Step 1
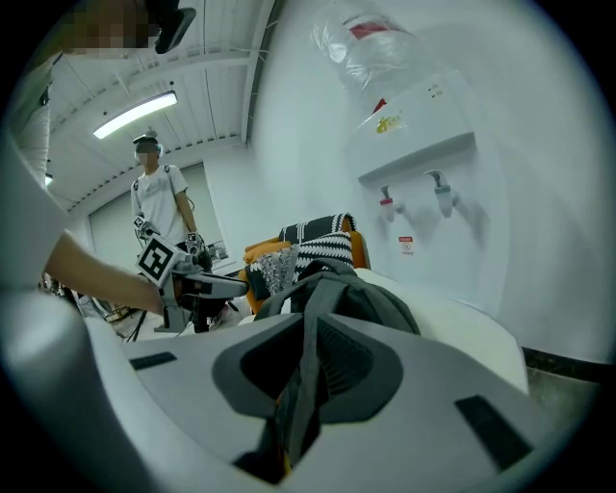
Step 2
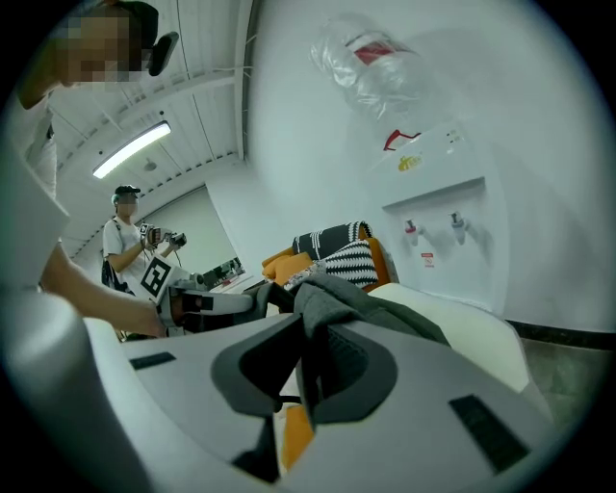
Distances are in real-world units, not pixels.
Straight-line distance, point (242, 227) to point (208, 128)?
~82.6 inches

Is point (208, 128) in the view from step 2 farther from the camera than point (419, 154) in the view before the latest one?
yes

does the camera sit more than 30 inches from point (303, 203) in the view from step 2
yes

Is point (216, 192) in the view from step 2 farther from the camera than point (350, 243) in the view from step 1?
yes

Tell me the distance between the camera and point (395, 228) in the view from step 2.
~14.2 inches

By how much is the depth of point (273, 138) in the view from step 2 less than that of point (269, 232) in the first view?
62.2 inches

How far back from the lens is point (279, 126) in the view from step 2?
~50.8 inches

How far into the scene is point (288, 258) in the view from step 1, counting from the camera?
~25.3 inches

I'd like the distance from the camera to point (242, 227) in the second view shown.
~120.2 inches

